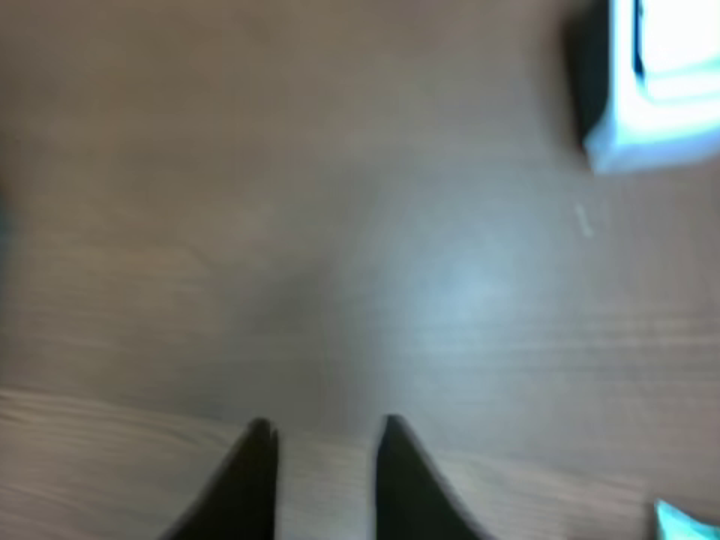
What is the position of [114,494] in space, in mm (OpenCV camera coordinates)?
(-180, 165, 342)

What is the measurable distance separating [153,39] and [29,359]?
26.5 centimetres

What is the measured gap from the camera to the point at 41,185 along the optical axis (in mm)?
359

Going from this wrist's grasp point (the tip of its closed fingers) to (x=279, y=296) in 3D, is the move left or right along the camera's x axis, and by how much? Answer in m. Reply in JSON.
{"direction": "left", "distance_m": 0.050}

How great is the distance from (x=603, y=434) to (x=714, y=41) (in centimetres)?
25.1

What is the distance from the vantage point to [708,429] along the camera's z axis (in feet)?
1.141

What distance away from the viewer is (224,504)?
0.201ft

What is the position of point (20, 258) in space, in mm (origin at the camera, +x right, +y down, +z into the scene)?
(-263, -9, 354)

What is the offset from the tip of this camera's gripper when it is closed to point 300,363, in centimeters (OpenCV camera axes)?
(-3.4, 3.4, 25.5)

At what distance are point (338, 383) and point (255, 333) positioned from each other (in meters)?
0.070

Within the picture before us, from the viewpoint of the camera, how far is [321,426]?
347 mm

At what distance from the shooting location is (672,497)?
34.4 cm

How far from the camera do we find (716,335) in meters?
0.353

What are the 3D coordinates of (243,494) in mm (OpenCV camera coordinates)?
(-16, 30, 64)

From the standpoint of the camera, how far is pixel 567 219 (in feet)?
1.174

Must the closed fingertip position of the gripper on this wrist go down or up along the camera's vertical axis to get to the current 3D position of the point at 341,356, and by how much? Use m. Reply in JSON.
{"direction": "down", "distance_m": 0.028}

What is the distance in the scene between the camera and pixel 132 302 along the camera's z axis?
1.157ft

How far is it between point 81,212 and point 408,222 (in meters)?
0.249

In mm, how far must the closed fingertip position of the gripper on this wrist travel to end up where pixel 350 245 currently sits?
267

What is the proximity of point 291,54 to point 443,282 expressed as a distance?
0.675ft

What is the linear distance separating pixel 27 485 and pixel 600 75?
1.594 feet

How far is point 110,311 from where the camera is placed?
35.2 centimetres
